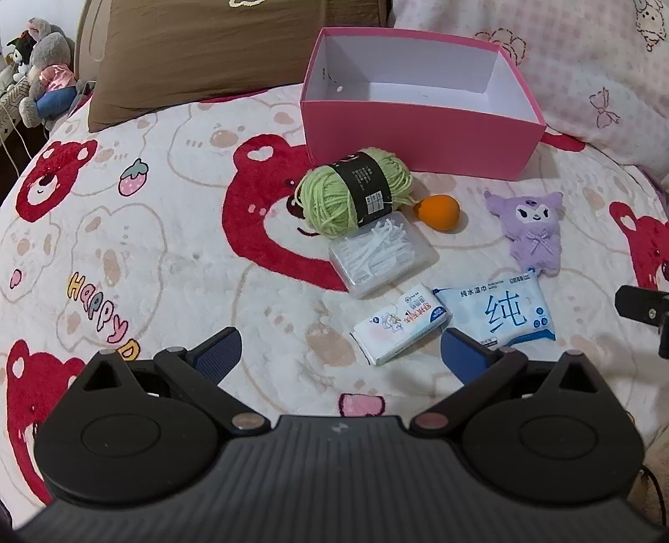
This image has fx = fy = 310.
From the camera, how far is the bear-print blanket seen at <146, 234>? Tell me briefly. 35.7 cm or so.
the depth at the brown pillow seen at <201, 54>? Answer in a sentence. It's 42.6 cm away.
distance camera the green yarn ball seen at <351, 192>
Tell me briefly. Approximately 29.6 cm.
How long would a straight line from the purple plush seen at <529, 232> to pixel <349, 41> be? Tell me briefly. About 37.4 cm apart.
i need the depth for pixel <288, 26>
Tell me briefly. Approximately 39.9 cm.
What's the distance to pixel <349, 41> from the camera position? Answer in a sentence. It's 39.6 cm away.
